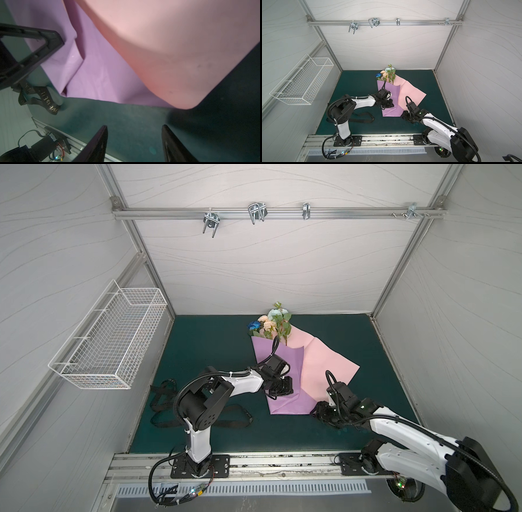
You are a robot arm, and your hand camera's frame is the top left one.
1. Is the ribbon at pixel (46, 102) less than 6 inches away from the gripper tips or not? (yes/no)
No
